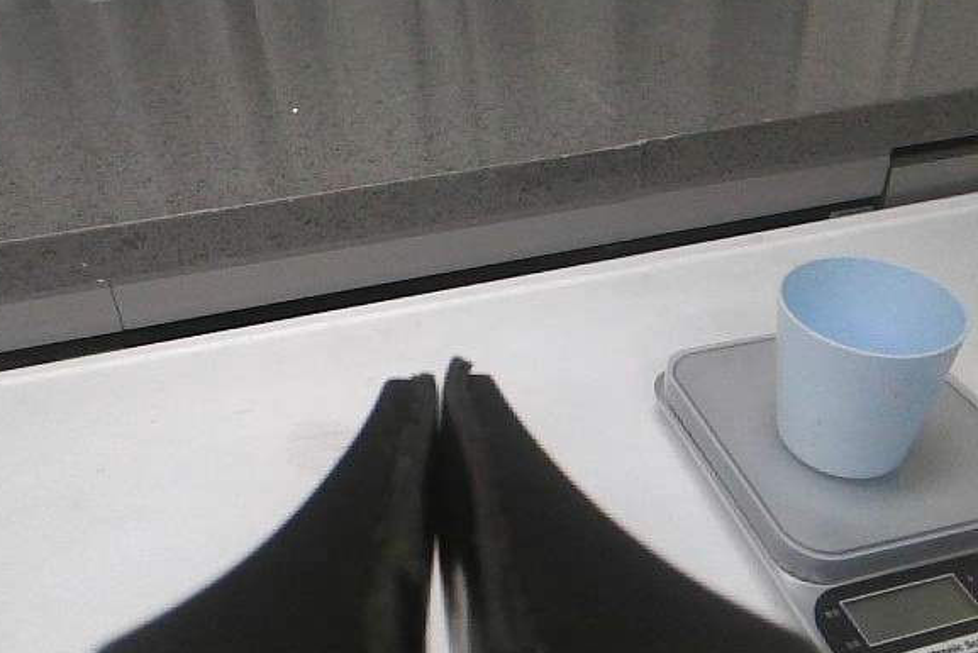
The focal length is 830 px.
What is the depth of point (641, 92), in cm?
65.7
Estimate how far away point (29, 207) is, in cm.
55.2
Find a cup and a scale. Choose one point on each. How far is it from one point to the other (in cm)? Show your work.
Cup: pixel (870, 328), depth ≈ 39.7 cm
Scale: pixel (870, 557), depth ≈ 35.7 cm
Difference across the image ≈ 9.5 cm
Depth difference = 39.7 − 35.7 = 4.0 cm
Total distance = √(difference across the image² + depth difference²) = √(9.5² + 4.0²) = 10.3 cm
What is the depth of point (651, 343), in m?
0.54
